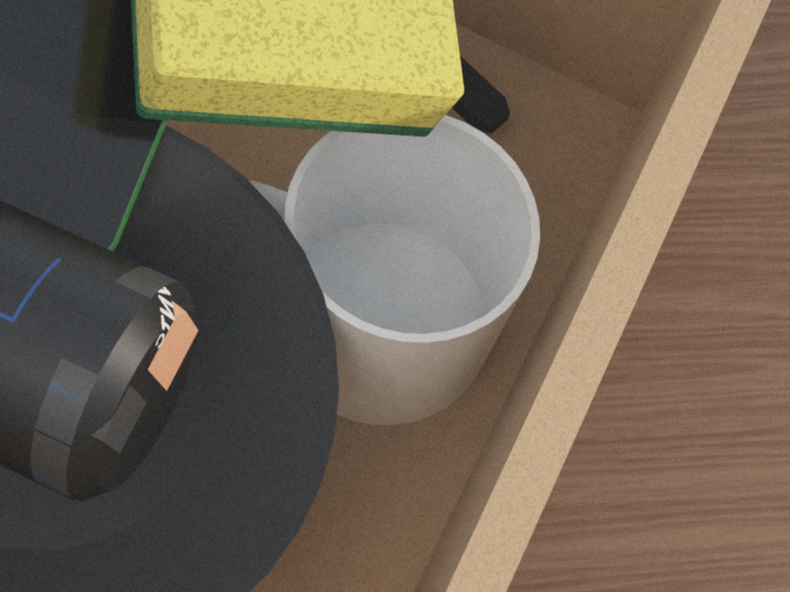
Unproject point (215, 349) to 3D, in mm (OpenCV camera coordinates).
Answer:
(-59, 18, 468)

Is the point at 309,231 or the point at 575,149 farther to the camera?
the point at 575,149

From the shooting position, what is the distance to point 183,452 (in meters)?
0.457

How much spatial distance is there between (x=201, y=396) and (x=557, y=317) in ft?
0.397

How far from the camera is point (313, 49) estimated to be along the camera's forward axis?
16.90 inches

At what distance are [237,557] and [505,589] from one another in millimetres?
110

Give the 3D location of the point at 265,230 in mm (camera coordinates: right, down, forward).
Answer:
(-43, -22, 466)

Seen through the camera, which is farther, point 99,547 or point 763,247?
point 763,247

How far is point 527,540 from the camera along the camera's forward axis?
1.191ft

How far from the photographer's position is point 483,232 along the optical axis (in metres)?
0.537

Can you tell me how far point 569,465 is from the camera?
1.812 ft

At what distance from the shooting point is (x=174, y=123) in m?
0.584

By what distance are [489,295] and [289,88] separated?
0.157 meters

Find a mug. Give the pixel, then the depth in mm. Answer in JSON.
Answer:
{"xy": [411, 260], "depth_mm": 569}

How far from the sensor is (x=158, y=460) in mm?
455

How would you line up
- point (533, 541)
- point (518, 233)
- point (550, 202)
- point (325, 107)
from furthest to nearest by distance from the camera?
point (550, 202), point (533, 541), point (518, 233), point (325, 107)

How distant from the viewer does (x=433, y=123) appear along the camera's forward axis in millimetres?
460

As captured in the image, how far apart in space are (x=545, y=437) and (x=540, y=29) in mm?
269
